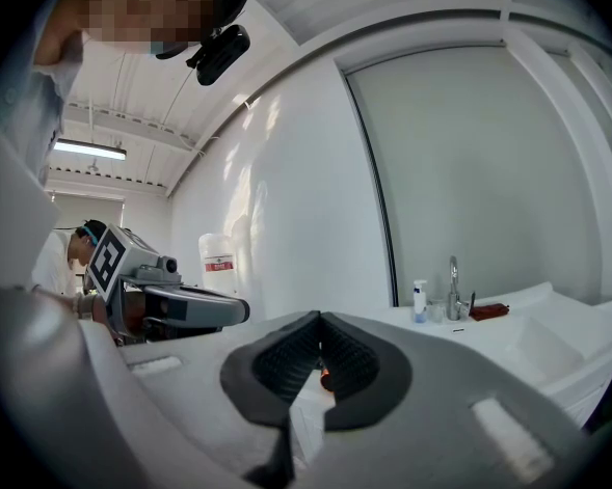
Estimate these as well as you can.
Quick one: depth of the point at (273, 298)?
105.9 centimetres
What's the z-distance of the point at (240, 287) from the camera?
128.1 centimetres
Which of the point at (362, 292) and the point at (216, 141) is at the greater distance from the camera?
the point at (216, 141)
